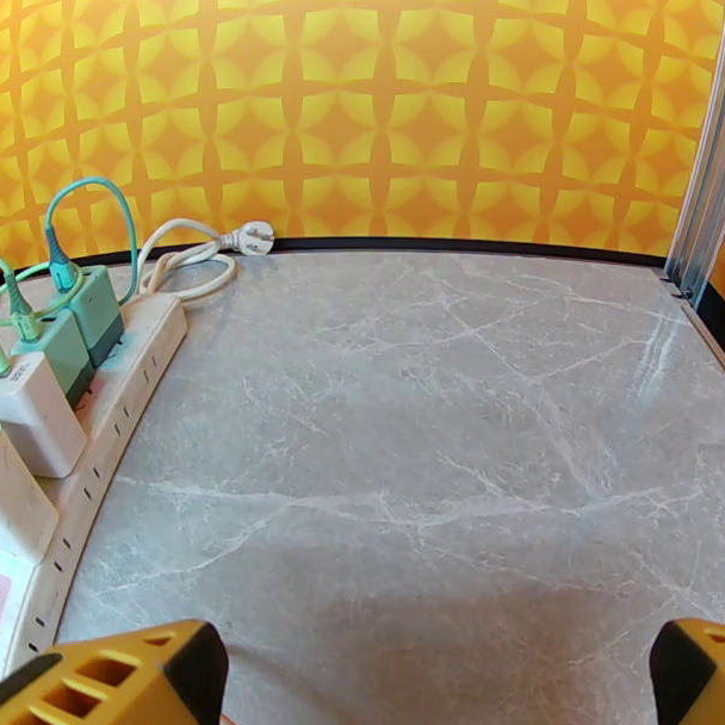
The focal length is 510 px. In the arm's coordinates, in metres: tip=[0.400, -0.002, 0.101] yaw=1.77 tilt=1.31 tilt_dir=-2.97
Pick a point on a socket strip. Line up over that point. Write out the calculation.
Socket strip: pixel (112, 400)
Going straight down, the gripper lands at: (420, 717)
Offset right in the image ≈ -0.165 m
Offset up in the image ≈ 0.125 m
Image right, in the arm's axes = (cos(yaw), sin(yaw)) = (cos(1.77), sin(1.77)) = (-0.198, 0.980)
Image up, in the arm's axes = (-sin(yaw), cos(yaw)) = (-0.980, -0.198)
Move = offset right * image right + offset up * image up = -0.165 * (-0.198, 0.980) + 0.125 * (-0.980, -0.198) = (-0.090, -0.186) m
New position = tip + move = (0.400, -0.002) + (-0.090, -0.186) = (0.310, -0.188) m
Distance to move = sqrt((-0.090)^2 + (-0.186)^2) = 0.207 m
Lined up already (within 0.02 m)? 0.207 >= 0.02, so no
